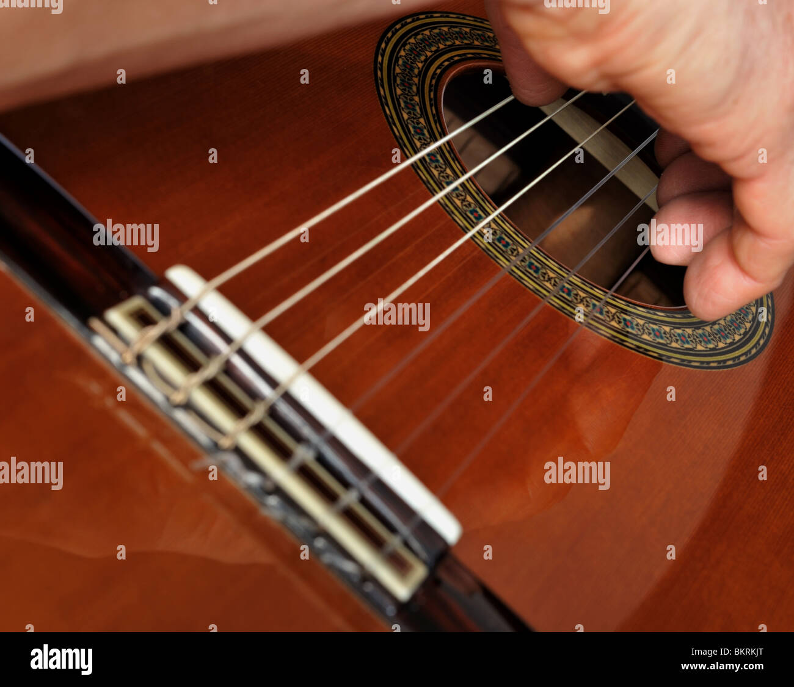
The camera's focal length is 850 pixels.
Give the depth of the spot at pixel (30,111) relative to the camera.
16.8 cm
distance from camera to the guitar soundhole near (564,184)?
24.9 cm
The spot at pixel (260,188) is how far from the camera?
18.0 cm
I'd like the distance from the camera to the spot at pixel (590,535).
17.1 cm
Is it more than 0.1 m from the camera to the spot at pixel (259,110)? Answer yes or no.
Yes
